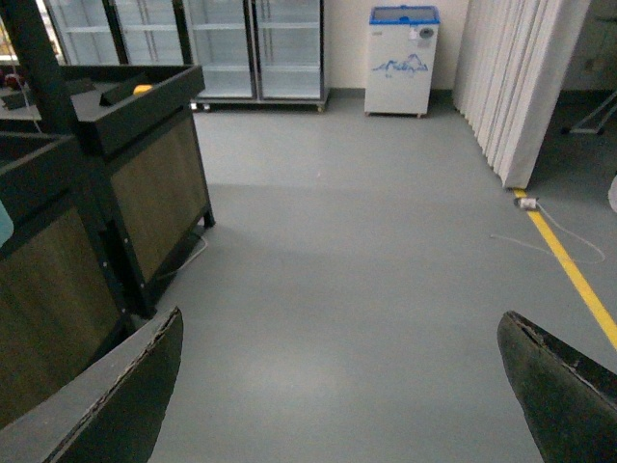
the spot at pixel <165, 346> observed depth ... 3 in
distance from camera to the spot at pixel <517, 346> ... 4 in
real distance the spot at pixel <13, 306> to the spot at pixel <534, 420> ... 39 in
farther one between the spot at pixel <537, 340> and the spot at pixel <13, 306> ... the spot at pixel <13, 306>
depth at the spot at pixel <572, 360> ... 3 in
